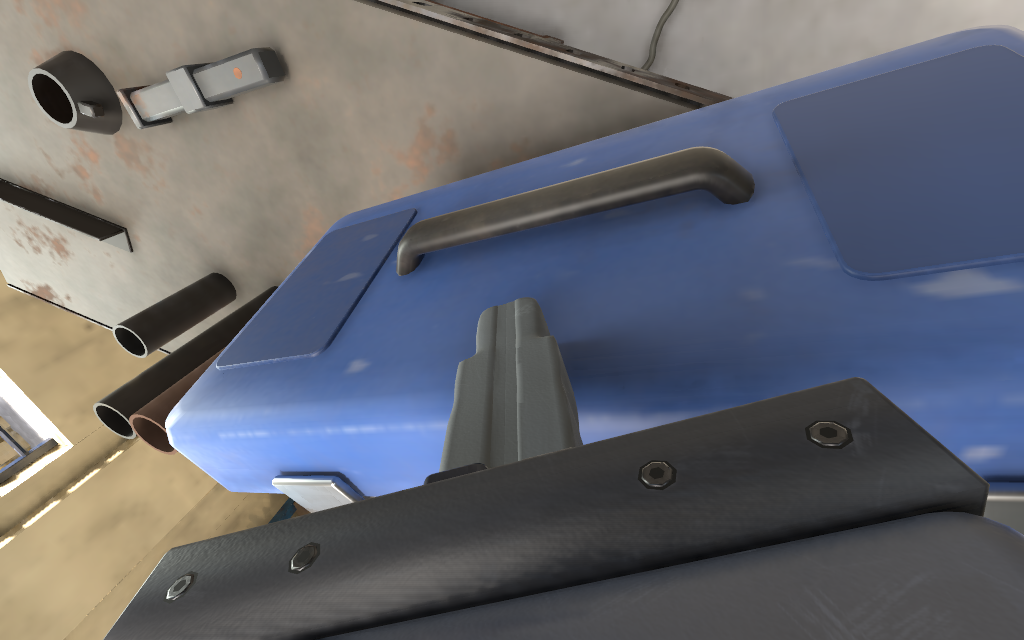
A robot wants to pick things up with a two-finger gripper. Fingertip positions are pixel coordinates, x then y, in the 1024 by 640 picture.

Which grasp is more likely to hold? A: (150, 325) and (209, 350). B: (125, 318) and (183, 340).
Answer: B

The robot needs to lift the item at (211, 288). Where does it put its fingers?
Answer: [[132, 305], [173, 349]]

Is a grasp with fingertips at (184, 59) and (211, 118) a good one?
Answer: Yes

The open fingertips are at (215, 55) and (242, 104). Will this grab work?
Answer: Yes

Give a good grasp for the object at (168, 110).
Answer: [[195, 53], [227, 117]]

